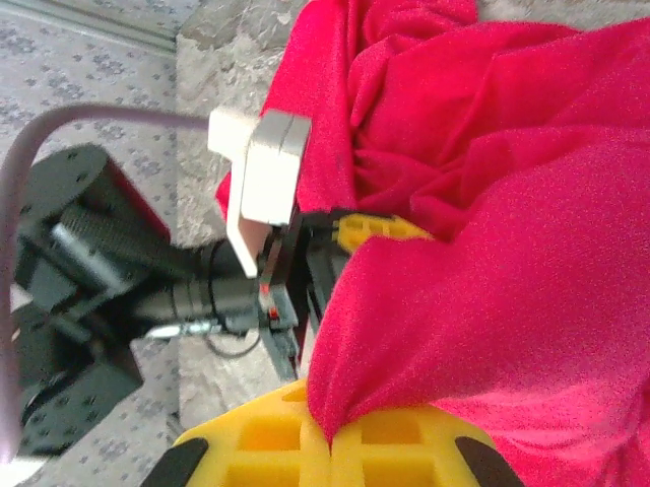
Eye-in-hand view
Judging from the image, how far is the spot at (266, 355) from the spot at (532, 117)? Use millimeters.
approx. 388 mm
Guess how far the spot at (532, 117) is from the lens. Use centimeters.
approx. 21.1 cm
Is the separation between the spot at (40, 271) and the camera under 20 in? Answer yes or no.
yes
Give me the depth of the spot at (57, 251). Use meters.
approx. 0.180 m
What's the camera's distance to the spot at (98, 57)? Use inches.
approx. 27.0 in
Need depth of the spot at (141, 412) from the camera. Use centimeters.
approx. 74.8 cm
